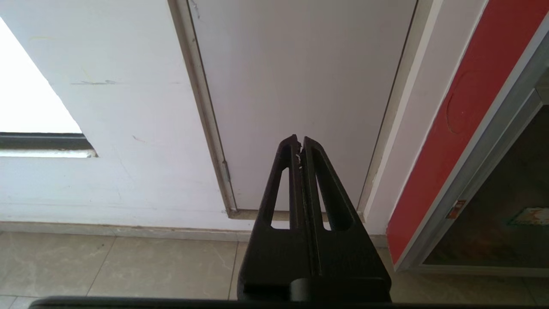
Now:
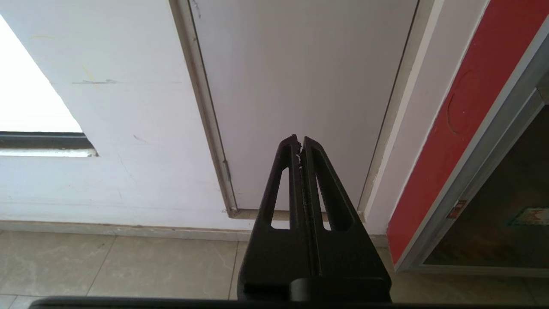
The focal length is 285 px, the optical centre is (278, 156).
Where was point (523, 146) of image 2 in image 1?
[522, 146]
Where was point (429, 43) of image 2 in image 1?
[428, 43]
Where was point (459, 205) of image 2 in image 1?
[458, 205]
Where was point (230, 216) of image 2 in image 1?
[229, 216]
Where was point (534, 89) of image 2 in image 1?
[532, 89]
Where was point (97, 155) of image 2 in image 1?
[96, 156]
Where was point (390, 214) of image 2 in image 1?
[390, 214]
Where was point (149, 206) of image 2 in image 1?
[149, 206]
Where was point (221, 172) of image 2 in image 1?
[220, 172]
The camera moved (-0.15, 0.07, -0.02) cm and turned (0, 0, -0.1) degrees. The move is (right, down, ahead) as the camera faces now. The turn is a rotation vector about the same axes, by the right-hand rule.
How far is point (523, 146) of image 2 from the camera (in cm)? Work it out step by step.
Same point in image 1: (522, 146)
Lens distortion: small
With the camera's turn undone = (522, 146) rotated by (0, 0, 0.1) degrees = (522, 146)
Parallax in x = 522 - 523 = -1 px, too small to triangulate
Estimated depth ≈ 59.9 cm
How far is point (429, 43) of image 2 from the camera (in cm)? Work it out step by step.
Same point in image 1: (428, 43)
Lens distortion: small
With the camera's turn undone = (428, 43) rotated by (0, 0, 0.1) degrees = (428, 43)
Parallax in x = 428 - 429 = -1 px, too small to triangulate
Estimated depth ≈ 64.5 cm
